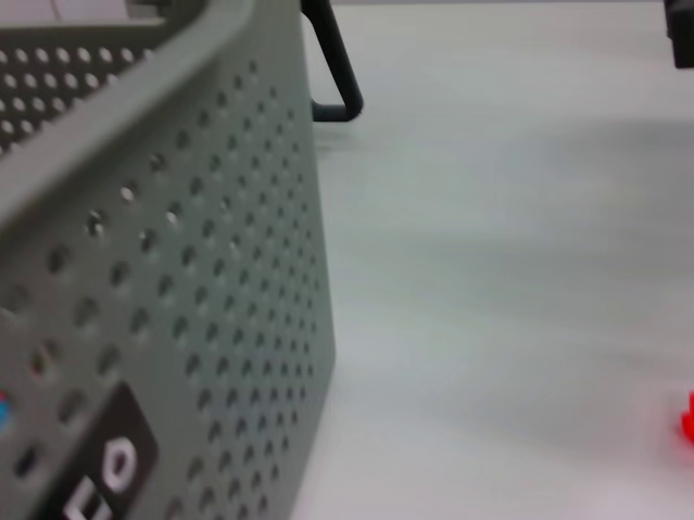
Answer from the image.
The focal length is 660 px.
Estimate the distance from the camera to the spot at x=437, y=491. 22.3 cm
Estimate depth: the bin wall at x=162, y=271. 12.4 cm
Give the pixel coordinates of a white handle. I'd need a view that shows the white handle, and this one doesn't.
